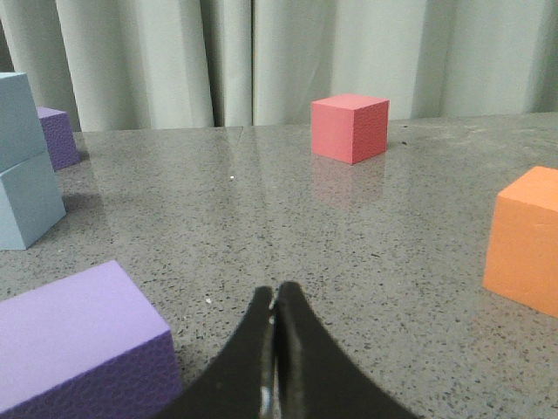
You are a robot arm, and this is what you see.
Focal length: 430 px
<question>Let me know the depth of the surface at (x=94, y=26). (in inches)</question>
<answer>Roughly 23 in from the viewpoint.</answer>
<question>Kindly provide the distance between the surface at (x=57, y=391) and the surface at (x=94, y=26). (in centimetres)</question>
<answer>~57 cm</answer>
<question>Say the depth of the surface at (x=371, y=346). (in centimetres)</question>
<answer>It's roughly 22 cm from the lens.</answer>
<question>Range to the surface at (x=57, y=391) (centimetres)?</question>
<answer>Approximately 13 cm.</answer>
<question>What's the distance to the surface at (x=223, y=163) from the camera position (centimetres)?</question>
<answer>48 cm from the camera.</answer>
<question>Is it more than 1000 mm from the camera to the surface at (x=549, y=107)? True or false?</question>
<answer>False.</answer>
